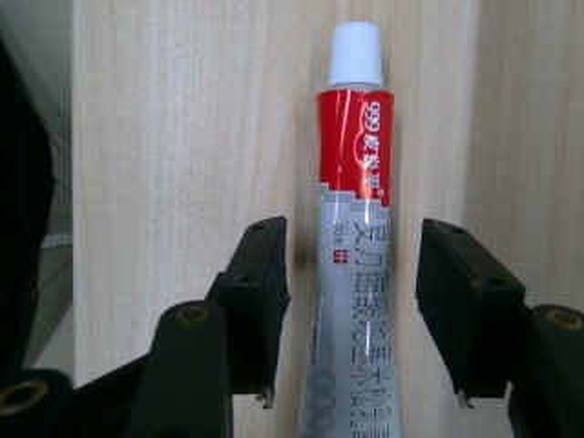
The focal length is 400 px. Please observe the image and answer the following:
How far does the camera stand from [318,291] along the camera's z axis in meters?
0.108

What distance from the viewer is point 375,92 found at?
0.324 feet

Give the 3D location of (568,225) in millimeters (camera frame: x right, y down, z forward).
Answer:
(85, 2, 116)

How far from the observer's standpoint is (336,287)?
10.4 cm

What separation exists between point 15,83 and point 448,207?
0.700 ft

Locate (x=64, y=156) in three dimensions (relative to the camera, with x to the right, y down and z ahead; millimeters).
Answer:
(-124, -35, 223)

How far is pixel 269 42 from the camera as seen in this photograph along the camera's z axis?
4.63 inches

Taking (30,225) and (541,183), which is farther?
(30,225)

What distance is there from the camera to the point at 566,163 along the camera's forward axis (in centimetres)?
11.5

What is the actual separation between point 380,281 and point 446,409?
0.053m

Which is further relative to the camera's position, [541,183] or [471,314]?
[541,183]

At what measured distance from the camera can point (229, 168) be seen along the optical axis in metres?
0.121

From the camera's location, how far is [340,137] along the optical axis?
0.329 feet

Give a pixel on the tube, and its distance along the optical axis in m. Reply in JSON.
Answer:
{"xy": [347, 227], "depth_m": 0.101}

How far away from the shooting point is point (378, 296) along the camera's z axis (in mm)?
104

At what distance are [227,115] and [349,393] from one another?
87mm

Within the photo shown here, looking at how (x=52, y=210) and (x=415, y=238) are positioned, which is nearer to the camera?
(x=415, y=238)

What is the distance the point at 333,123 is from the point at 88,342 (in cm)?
10.0
